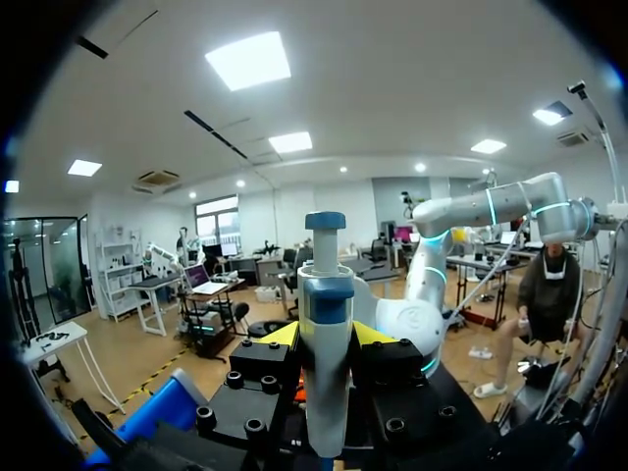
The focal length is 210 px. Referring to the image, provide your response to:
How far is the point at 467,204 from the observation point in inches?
17.98

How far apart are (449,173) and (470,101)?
12.065ft

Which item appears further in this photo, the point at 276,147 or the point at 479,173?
the point at 479,173

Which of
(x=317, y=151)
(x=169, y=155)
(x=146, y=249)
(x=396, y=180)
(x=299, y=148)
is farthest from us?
(x=396, y=180)

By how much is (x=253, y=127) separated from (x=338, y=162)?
6.659 ft

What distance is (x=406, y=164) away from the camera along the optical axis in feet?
13.746

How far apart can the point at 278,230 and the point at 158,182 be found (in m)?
3.248

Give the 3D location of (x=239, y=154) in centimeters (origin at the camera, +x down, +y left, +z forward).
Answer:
(-150.8, 139.3, 301.9)

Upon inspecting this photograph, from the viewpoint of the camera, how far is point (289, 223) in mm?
5281

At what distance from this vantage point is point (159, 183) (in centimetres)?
311.0

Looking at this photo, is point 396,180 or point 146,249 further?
point 396,180

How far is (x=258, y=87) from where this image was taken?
1.511 metres

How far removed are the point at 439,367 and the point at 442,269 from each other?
1.085 ft

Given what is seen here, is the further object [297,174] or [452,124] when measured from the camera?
[297,174]

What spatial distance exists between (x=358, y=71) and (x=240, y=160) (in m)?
2.618

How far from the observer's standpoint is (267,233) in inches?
212.12

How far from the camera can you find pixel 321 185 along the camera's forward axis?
5313 millimetres

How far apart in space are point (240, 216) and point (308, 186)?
79.59 inches

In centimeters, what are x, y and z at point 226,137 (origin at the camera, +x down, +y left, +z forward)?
(-148.1, 134.4, 236.0)

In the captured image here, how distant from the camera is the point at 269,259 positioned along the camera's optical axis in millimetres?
4065

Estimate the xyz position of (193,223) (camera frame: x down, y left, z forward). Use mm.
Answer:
(-688, 4006, 5495)

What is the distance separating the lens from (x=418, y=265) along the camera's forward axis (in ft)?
1.540

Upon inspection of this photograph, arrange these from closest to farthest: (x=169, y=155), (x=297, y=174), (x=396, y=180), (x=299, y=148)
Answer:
1. (x=169, y=155)
2. (x=299, y=148)
3. (x=297, y=174)
4. (x=396, y=180)
